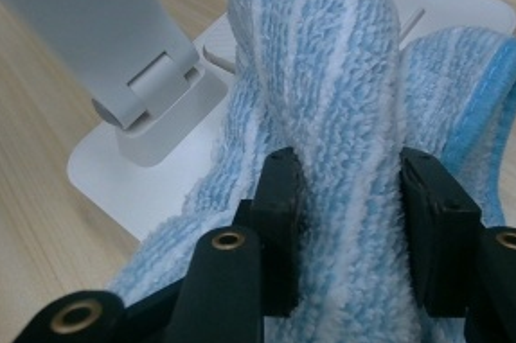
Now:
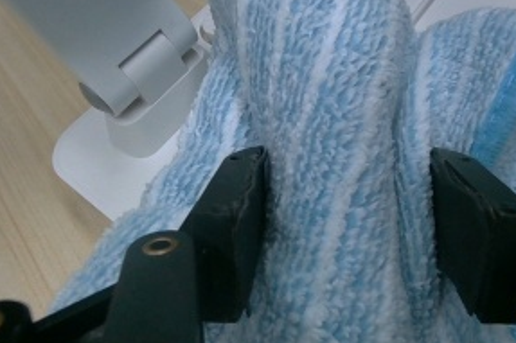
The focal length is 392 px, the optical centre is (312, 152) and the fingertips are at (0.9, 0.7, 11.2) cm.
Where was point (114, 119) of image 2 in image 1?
[123, 132]
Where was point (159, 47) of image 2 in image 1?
[163, 67]
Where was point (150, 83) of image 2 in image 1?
[155, 99]
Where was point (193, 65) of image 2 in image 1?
[195, 82]
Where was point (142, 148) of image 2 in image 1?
[149, 158]
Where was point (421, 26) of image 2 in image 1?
[404, 43]
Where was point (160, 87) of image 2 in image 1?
[165, 102]
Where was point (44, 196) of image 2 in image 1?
[58, 203]
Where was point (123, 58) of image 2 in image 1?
[131, 76]
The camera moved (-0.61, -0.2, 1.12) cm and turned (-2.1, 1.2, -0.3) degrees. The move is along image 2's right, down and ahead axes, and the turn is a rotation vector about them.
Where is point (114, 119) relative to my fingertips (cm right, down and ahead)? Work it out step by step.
Match in image 1: (123, 132)
Lens distortion: small
With the camera's turn undone = (123, 132) rotated by (2.1, -1.2, 0.3) degrees = (112, 116)
Parallax in y = 116 - 119 = -3 px, too small to triangulate
Depth by eye: about 13.5 cm
Right of the camera = (x - centre x) * depth / focal length = (114 - 312) * 13.5 / 392 = -6.8 cm
Down from the camera = (y - centre y) * depth / focal length = (119 - 152) * 13.5 / 392 = -1.1 cm
Offset = (right, down, depth) - fingertips = (-6.8, -1.1, 13.5) - (0.9, 0.7, 11.2) = (-7.7, -1.8, 2.3) cm
Between the fingers? no
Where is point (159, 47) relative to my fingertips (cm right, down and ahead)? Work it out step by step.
Match in image 1: (163, 67)
Lens distortion: small
With the camera's turn undone = (163, 67) rotated by (2.1, -1.2, 0.3) degrees = (153, 50)
Parallax in x = 153 - 159 = -6 px, too small to triangulate
Depth by eye: about 12.5 cm
Right of the camera = (x - centre x) * depth / focal length = (159 - 312) * 12.5 / 392 = -4.9 cm
Down from the camera = (y - centre y) * depth / focal length = (47 - 152) * 12.5 / 392 = -3.3 cm
Offset = (right, down, depth) - fingertips = (-4.9, -3.3, 12.5) - (0.9, 0.7, 11.2) = (-5.8, -4.0, 1.3) cm
Between the fingers? no
